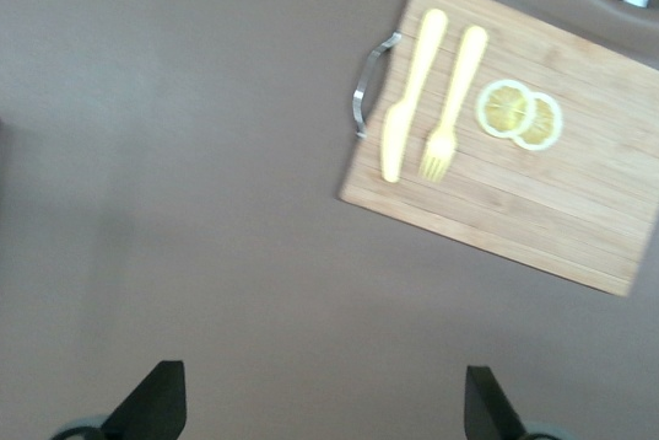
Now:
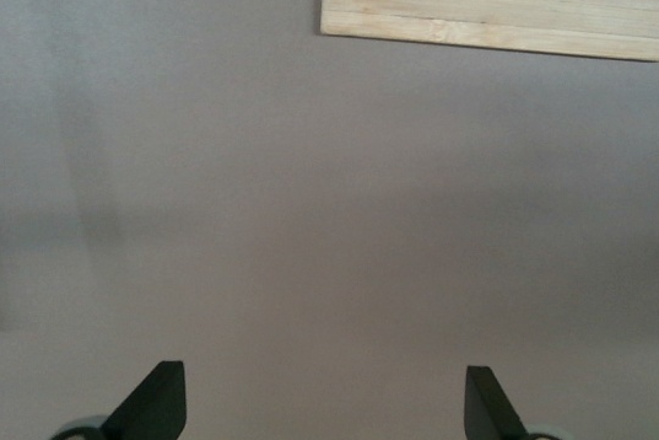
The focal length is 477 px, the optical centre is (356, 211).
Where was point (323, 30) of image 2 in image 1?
[342, 197]
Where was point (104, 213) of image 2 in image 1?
[107, 293]
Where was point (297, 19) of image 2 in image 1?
[324, 182]
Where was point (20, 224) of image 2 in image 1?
[30, 282]
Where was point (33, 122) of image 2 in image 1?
[81, 202]
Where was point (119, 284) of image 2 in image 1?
[93, 361]
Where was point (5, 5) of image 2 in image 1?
[101, 111]
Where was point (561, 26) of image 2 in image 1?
[535, 245]
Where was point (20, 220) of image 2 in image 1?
[32, 279]
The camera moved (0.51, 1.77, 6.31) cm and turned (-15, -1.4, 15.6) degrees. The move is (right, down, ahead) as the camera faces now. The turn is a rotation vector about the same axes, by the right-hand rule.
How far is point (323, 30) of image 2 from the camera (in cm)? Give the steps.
Same point in image 1: (342, 197)
Lens distortion: small
Corrected for the turn = (342, 197) rotated by (15, 1.4, -15.6) degrees = (332, 73)
Shift in y = 73 - 30 = 43 px
Pixels from centre = 73 - 211 = -138 px
Depth = (focal length × move down - pixels from centre × move ahead) / shift = (477 × 1.77 - (-138) × 6.31) / 43 = (844.29 - (-870.78)) / 43 = 1715.07 / 43 = 39.9 cm
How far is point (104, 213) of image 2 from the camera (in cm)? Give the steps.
Same point in image 1: (107, 293)
Lens distortion: small
Corrected for the turn = (107, 293) rotated by (15, 1.4, -15.6) degrees = (141, 228)
Shift in x = 141 - 104 = 37 px
Pixels from centre = 141 - 356 = -215 px
Depth = (focal length × move right - pixels from centre × move ahead) / shift = (477 × 0.51 - (-215) × 6.31) / 37 = (243.27 - (-1356.65)) / 37 = 1599.92 / 37 = 43.2 cm
